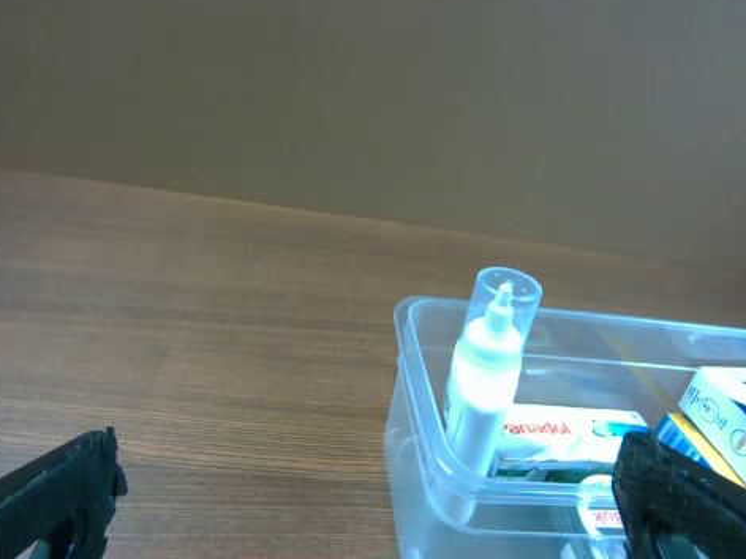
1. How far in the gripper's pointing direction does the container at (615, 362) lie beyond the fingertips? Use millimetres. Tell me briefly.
About 210 millimetres, forward only.
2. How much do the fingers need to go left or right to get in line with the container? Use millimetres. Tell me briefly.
164 millimetres right to line up with the container.
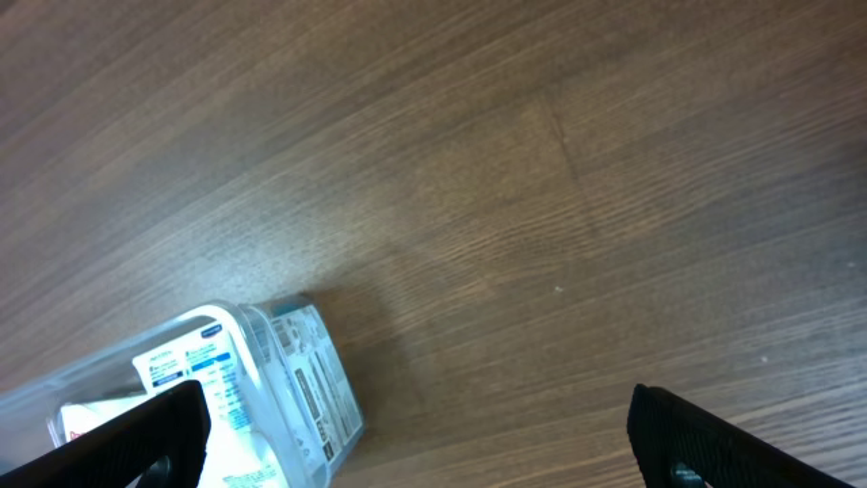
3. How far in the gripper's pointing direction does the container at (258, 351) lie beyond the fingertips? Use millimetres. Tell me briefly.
About 121 millimetres, forward only.
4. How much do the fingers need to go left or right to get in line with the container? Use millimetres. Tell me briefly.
95 millimetres left to line up with the container.
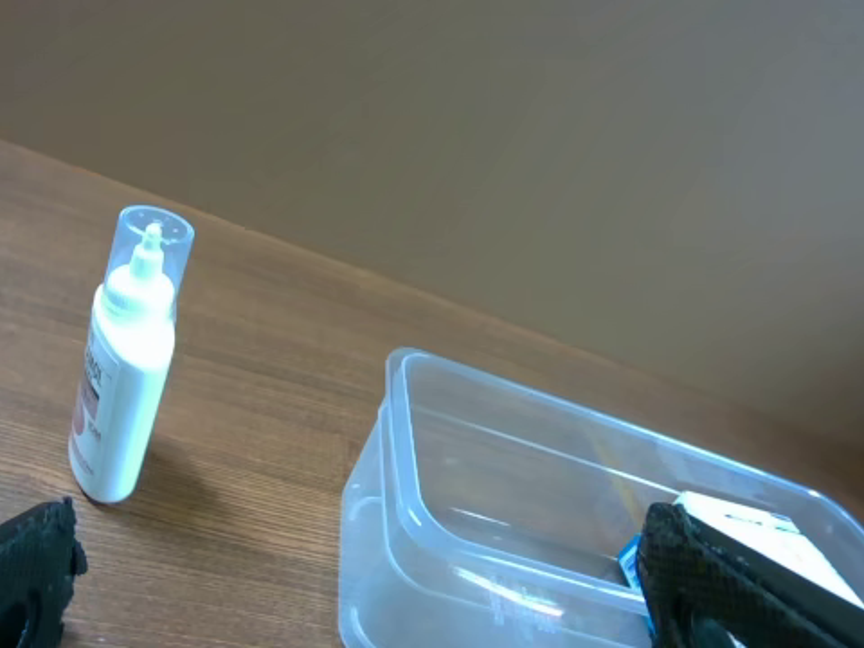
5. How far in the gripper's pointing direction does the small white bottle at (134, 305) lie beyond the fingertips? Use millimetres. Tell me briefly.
About 145 millimetres, forward only.
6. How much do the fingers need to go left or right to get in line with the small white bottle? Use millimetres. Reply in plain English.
92 millimetres left to line up with the small white bottle.
